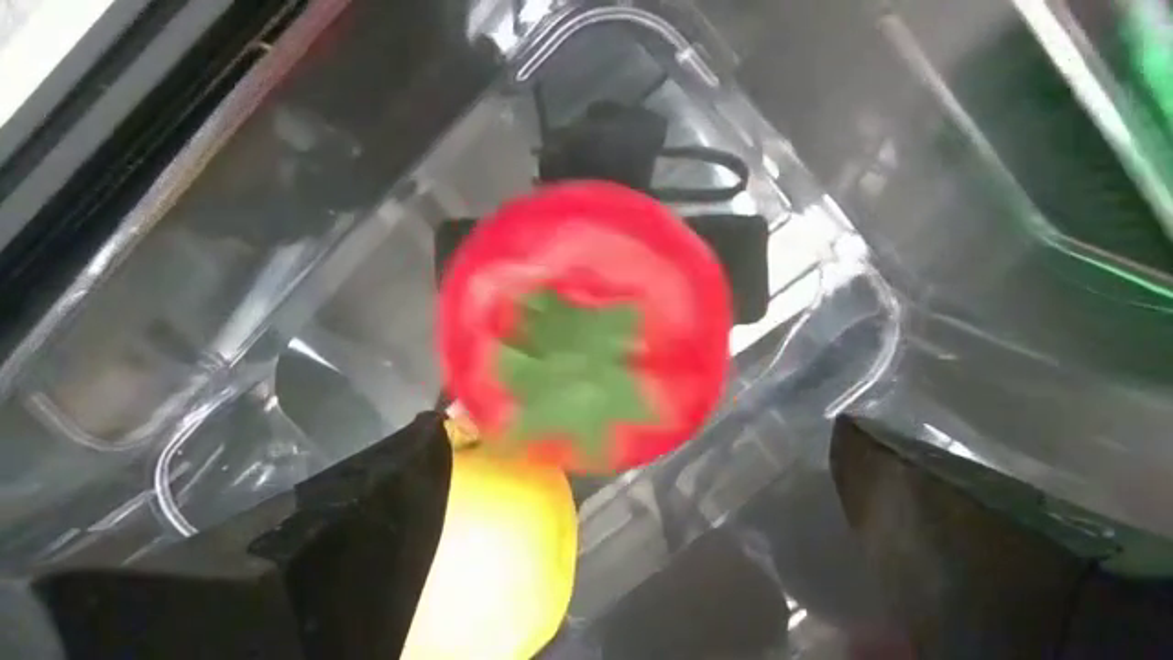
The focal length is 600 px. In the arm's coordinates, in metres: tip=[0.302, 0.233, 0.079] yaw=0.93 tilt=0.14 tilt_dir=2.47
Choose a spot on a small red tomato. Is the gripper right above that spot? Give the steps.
Small red tomato: at (585, 345)
Spot straight below the gripper: (641, 416)
Error right in the image ≈ -0.011 m
Error up in the image ≈ 0.014 m
Image right, in the arm's axes = (cos(yaw), sin(yaw)) = (cos(0.93), sin(0.93)) = (0.598, 0.802)
Image up, in the arm's axes = (-sin(yaw), cos(yaw)) = (-0.802, 0.598)
Move = error right · image right + error up · image up = -0.011 · (0.598, 0.802) + 0.014 · (-0.802, 0.598) = (-0.018, 0.000) m
Goal = tip + move = (0.302, 0.233) + (-0.018, 0.000) = (0.284, 0.233) m
Length of the move = √((-0.018)² + 0.000²) = 0.018 m
Lined up (within 0.02 m)? 0.018 < 0.02, so yes
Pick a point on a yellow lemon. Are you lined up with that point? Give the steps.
Yellow lemon: at (499, 561)
Spot straight below the gripper: (641, 416)
Error right in the image ≈ -0.033 m
Error up in the image ≈ -0.043 m
Image right, in the arm's axes = (cos(yaw), sin(yaw)) = (cos(0.93), sin(0.93)) = (0.598, 0.802)
Image up, in the arm's axes = (-sin(yaw), cos(yaw)) = (-0.802, 0.598)
Move = error right · image right + error up · image up = -0.033 · (0.598, 0.802) + (-0.043) · (-0.802, 0.598) = (0.015, -0.052) m
Goal = tip + move = (0.302, 0.233) + (0.015, -0.052) = (0.317, 0.181) m
Length of the move = √(0.015² + (-0.052)²) = 0.054 m
Lined up (within 0.02 m)? 0.054 ≥ 0.02, so no
